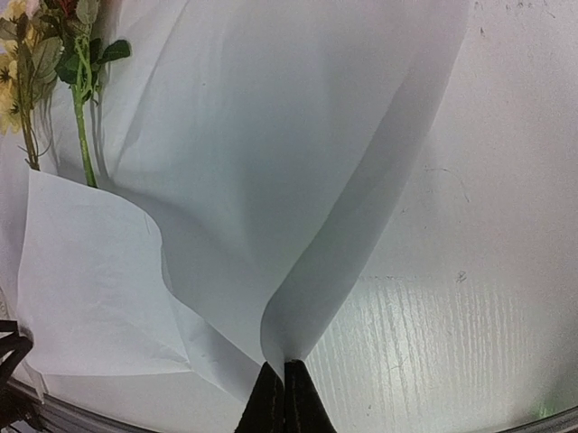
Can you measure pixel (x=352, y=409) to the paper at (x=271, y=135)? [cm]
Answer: about 19.1 centimetres
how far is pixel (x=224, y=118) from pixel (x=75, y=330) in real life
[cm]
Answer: about 23.2 centimetres
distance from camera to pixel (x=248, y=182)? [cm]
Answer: about 19.4 centimetres
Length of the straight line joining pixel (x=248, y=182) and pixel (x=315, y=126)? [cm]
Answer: about 5.4 centimetres
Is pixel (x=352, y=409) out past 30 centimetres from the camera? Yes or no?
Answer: no
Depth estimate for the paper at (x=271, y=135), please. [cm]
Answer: about 18.7 centimetres
